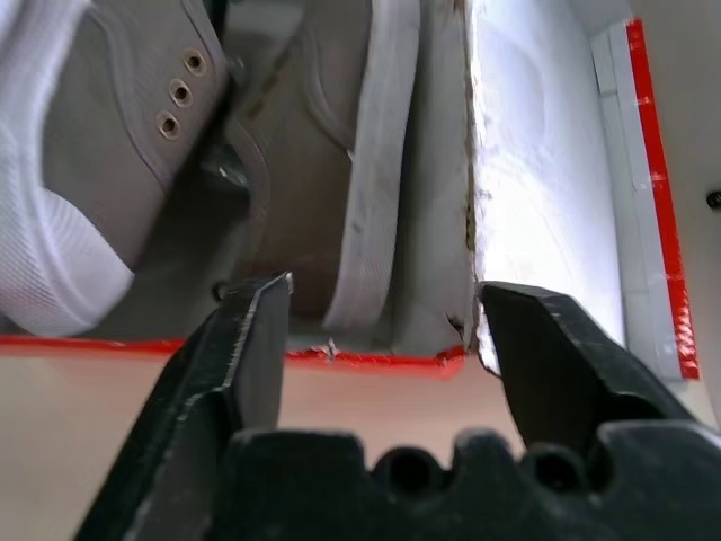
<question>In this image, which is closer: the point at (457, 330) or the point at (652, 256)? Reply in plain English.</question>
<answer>The point at (457, 330) is nearer.</answer>
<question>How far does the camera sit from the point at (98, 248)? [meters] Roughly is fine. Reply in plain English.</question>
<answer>Estimated at 0.12 metres.</answer>
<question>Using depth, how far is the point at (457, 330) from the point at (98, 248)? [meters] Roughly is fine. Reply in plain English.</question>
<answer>About 0.10 metres, straight-line.</answer>
